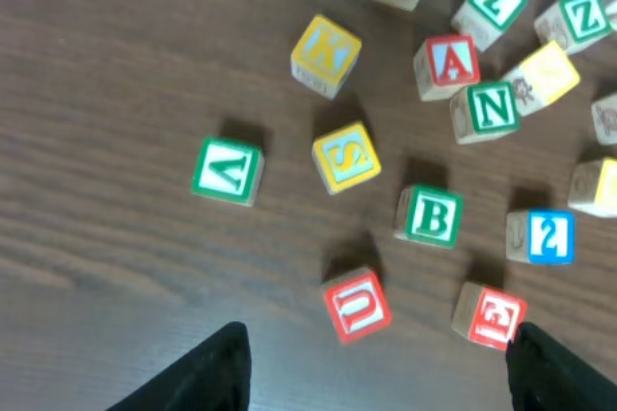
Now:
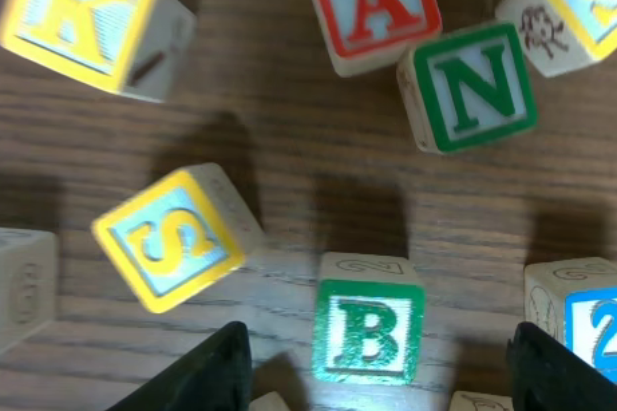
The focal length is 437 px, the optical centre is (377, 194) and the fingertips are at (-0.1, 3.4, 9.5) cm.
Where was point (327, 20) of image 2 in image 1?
[431, 68]
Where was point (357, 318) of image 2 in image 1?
[430, 208]
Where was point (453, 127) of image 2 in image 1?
[481, 122]
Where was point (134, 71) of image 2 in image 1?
[343, 77]
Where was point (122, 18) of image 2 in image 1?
[344, 55]
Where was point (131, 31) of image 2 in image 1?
[347, 60]
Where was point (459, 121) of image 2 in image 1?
[484, 120]
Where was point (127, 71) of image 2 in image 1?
[341, 76]
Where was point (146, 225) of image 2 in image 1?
[337, 147]
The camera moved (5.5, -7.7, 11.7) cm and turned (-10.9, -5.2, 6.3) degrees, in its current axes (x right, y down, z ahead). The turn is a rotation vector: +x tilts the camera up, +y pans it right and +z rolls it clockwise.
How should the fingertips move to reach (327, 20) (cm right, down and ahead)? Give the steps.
In image 1: (431, 68)
Lens distortion: small
Corrected for the turn = (431, 68) rotated by (10.9, 5.2, -6.3) degrees = (457, -39)
Parallax in x = 457 - 327 = 130 px
Pixels from centre = 457 - 377 = 80 px
Depth = (focal length · move right - pixels from centre · move ahead) / parallax = (437 · 5.5 - 80 · 11.7) / 130 = (2403.5 - 936) / 130 = 1467.5 / 130 = 11.3 cm
Right of the camera = (x - centre x) · depth / focal length = (327 - 377) · 11.3 / 437 = -1.3 cm
Down from the camera = (y - centre y) · depth / focal length = (20 - 194) · 11.3 / 437 = -4.5 cm
Offset = (right, down, depth) - fingertips = (-1.3, -4.5, 11.3) - (-0.1, 3.4, 9.5) = (-1.2, -7.9, 1.8) cm
If I closed now, would that point be between the fingertips? no
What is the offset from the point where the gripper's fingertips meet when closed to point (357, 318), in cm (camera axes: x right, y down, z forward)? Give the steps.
In image 1: (430, 208)
Lens distortion: small
Corrected for the turn = (430, 208) rotated by (10.9, 5.2, -6.3) degrees = (468, 116)
Parallax in y = 116 - 318 = -202 px
Pixels from centre = 116 - 194 = -78 px
Depth = (focal length · move down - pixels from centre · move ahead) / parallax = (437 · (-7.7) - (-78) · 11.7) / (-202) = (-3364.9 - (-912.6)) / (-202) = -2452.3 / (-202) = 12.1 cm
Right of the camera = (x - centre x) · depth / focal length = (357 - 377) · 12.1 / 437 = -0.6 cm
Down from the camera = (y - centre y) · depth / focal length = (318 - 194) · 12.1 / 437 = 3.4 cm
Offset = (right, down, depth) - fingertips = (-0.6, 3.4, 12.1) - (-0.1, 3.4, 9.5) = (-0.5, 0.0, 2.6) cm
If I closed now, would that point be between the fingertips? no
